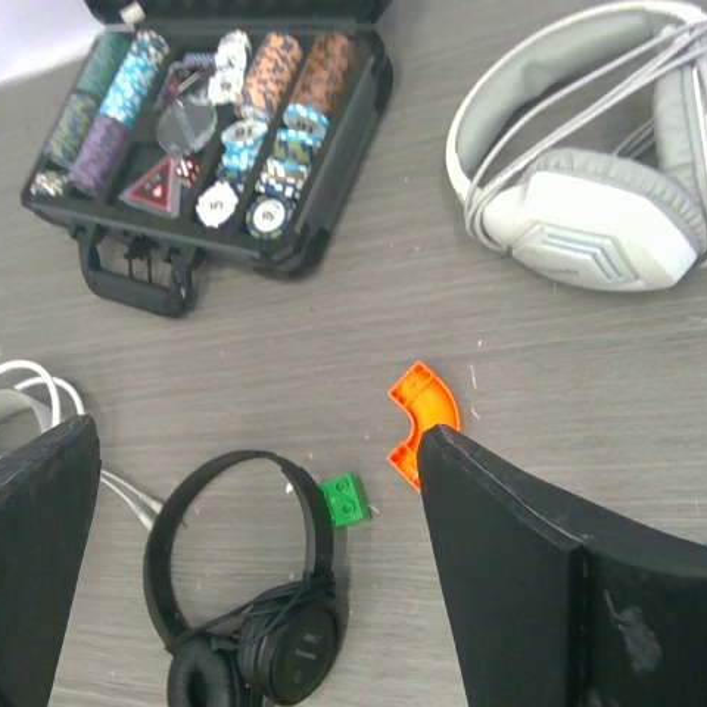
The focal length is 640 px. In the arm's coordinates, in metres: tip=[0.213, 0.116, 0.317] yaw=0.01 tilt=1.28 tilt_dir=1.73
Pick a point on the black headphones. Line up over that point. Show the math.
Black headphones: at (261, 662)
Spot straight below the gripper: (481, 545)
Offset right in the image ~ -0.125 m
Offset up in the image ~ -0.067 m
Image right, in the arm's axes = (cos(yaw), sin(yaw)) = (cos(0.01), sin(0.01)) = (1.000, 0.010)
Image up, in the arm's axes = (-sin(yaw), cos(yaw)) = (-0.010, 1.000)
Move = offset right * image right + offset up * image up = -0.125 * (1.000, 0.010) + (-0.067) * (-0.010, 1.000) = (-0.124, -0.068) m
New position = tip + move = (0.213, 0.116) + (-0.124, -0.068) = (0.089, 0.048) m
Length of the move = sqrt((-0.124)**2 + (-0.068)**2) = 0.141 m
Lined up before the move (within 0.02 m)? 0.141 >= 0.02, so no
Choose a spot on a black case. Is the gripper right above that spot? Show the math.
Black case: at (178, 242)
Spot straight below the gripper: (481, 545)
Offset right in the image ~ -0.206 m
Offset up in the image ~ 0.249 m
Image right, in the arm's axes = (cos(yaw), sin(yaw)) = (cos(0.01), sin(0.01)) = (1.000, 0.010)
Image up, in the arm's axes = (-sin(yaw), cos(yaw)) = (-0.010, 1.000)
Move = offset right * image right + offset up * image up = -0.206 * (1.000, 0.010) + 0.249 * (-0.010, 1.000) = (-0.208, 0.247) m
New position = tip + move = (0.213, 0.116) + (-0.208, 0.247) = (0.005, 0.363) m
Length of the move = sqrt((-0.208)**2 + 0.247**2) = 0.323 m
Lined up (within 0.02 m)? 0.323 >= 0.02, so no
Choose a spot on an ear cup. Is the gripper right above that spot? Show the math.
Ear cup: at (617, 173)
Spot straight below the gripper: (481, 545)
Offset right in the image ~ 0.111 m
Offset up in the image ~ 0.181 m
Image right, in the arm's axes = (cos(yaw), sin(yaw)) = (cos(0.01), sin(0.01)) = (1.000, 0.010)
Image up, in the arm's axes = (-sin(yaw), cos(yaw)) = (-0.010, 1.000)
Move = offset right * image right + offset up * image up = 0.111 * (1.000, 0.010) + 0.181 * (-0.010, 1.000) = (0.109, 0.182) m
New position = tip + move = (0.213, 0.116) + (0.109, 0.182) = (0.322, 0.298) m
Length of the move = sqrt(0.109**2 + 0.182**2) = 0.212 m
Lined up (within 0.02 m)? 0.212 >= 0.02, so no
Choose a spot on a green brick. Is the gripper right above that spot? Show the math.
Green brick: at (343, 489)
Spot straight below the gripper: (481, 545)
Offset right in the image ~ -0.084 m
Offset up in the image ~ 0.039 m
Image right, in the arm's axes = (cos(yaw), sin(yaw)) = (cos(0.01), sin(0.01)) = (1.000, 0.010)
Image up, in the arm's axes = (-sin(yaw), cos(yaw)) = (-0.010, 1.000)
Move = offset right * image right + offset up * image up = -0.084 * (1.000, 0.010) + 0.039 * (-0.010, 1.000) = (-0.084, 0.038) m
New position = tip + move = (0.213, 0.116) + (-0.084, 0.038) = (0.129, 0.154) m
Length of the move = sqrt((-0.084)**2 + 0.038**2) = 0.092 m
Lined up (within 0.02 m)? 0.092 >= 0.02, so no
